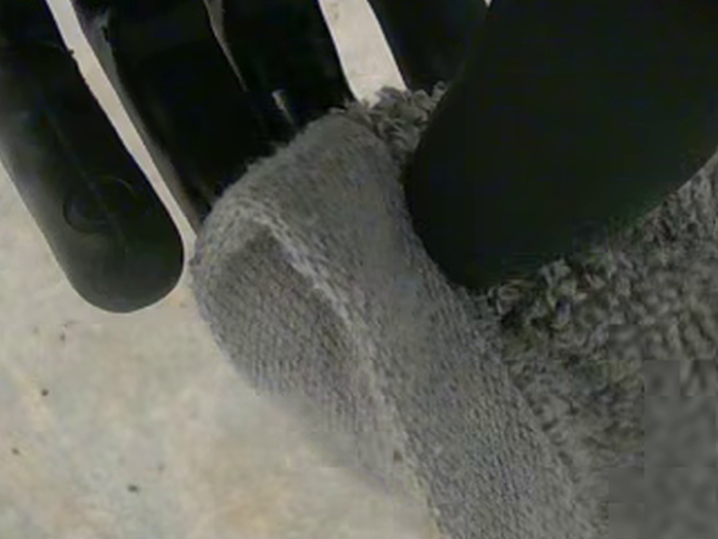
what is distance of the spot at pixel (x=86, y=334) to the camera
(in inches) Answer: 24.2 in.
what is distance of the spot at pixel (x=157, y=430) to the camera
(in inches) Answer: 23.5 in.
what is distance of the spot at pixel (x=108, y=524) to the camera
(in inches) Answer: 23.1 in.
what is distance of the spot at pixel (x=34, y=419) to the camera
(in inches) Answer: 23.9 in.
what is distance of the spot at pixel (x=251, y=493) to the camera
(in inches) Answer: 22.8 in.
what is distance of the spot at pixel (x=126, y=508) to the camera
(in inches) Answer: 23.1 in.
